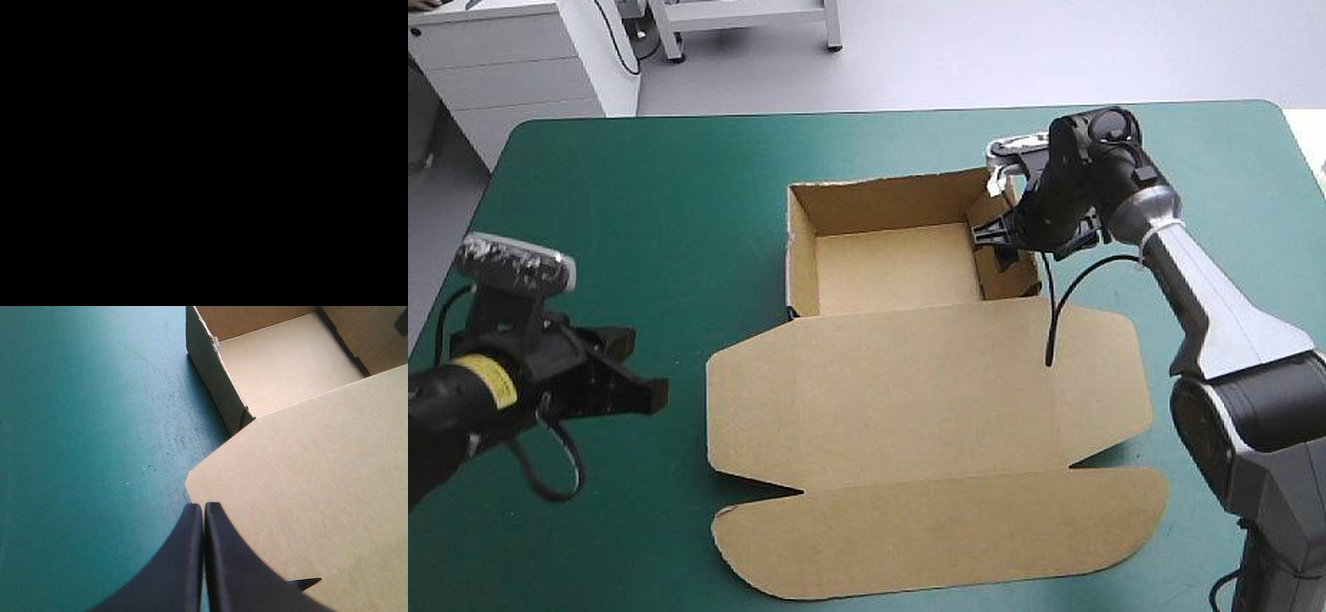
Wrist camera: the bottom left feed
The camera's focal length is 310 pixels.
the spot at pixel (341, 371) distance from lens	493 mm
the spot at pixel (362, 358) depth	494 mm
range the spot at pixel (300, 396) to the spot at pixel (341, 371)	85 mm
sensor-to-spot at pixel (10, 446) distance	420 mm
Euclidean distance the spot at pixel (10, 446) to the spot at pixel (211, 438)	267 mm
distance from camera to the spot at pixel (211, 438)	437 mm
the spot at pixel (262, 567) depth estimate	75 mm
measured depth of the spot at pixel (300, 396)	469 mm
